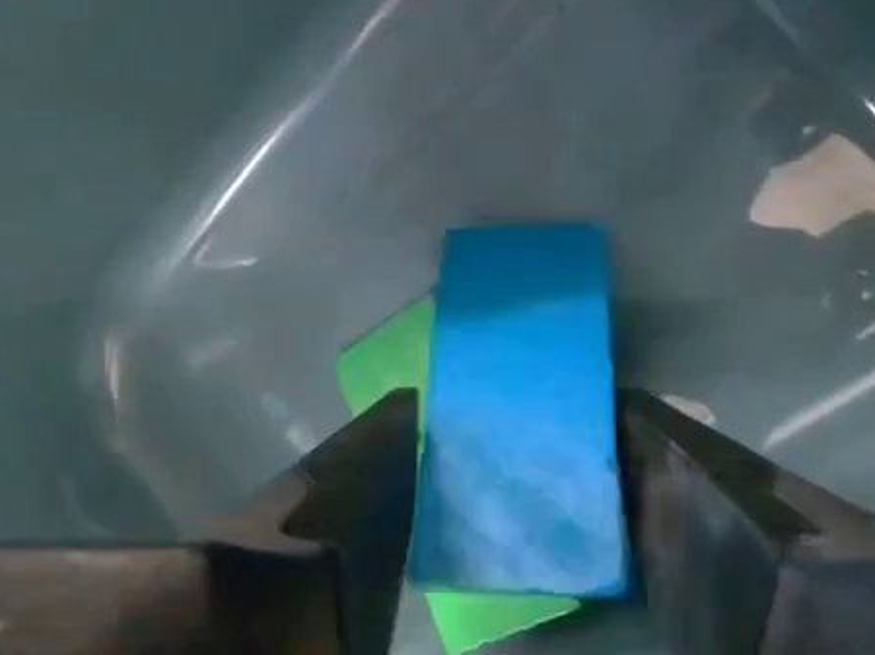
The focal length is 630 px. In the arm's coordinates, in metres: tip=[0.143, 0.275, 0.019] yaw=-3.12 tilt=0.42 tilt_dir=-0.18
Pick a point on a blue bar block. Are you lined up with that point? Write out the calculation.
Blue bar block: pixel (518, 403)
Going straight down, the gripper lands at: (523, 420)
Gap right in the image ≈ 0.002 m
Gap up in the image ≈ 0.008 m
Image right, in the arm's axes = (cos(yaw), sin(yaw)) = (cos(-3.12), sin(-3.12)) = (-1.000, -0.022)
Image up, in the arm's axes = (-sin(yaw), cos(yaw)) = (0.022, -1.000)
Move = gap right × image right + gap up × image up = 0.002 × (-1.000, -0.022) + 0.008 × (0.022, -1.000) = (-0.002, -0.008) m
New position = tip + move = (0.143, 0.275) + (-0.002, -0.008) = (0.141, 0.267) m
Distance to move = √((-0.002)² + (-0.008)²) = 0.008 m
Lined up (within 0.02 m)? 0.008 < 0.02, so yes
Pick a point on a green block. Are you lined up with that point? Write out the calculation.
Green block: pixel (393, 352)
Going straight down, the gripper lands at: (523, 420)
Gap right in the image ≈ -0.032 m
Gap up in the image ≈ 0.005 m
Image right, in the arm's axes = (cos(yaw), sin(yaw)) = (cos(-3.12), sin(-3.12)) = (-1.000, -0.022)
Image up, in the arm's axes = (-sin(yaw), cos(yaw)) = (0.022, -1.000)
Move = gap right × image right + gap up × image up = -0.032 × (-1.000, -0.022) + 0.005 × (0.022, -1.000) = (0.032, -0.004) m
New position = tip + move = (0.143, 0.275) + (0.032, -0.004) = (0.175, 0.271) m
Distance to move = √(0.032² + (-0.004)²) = 0.032 m
Lined up (within 0.02 m)? 0.032 ≥ 0.02, so no
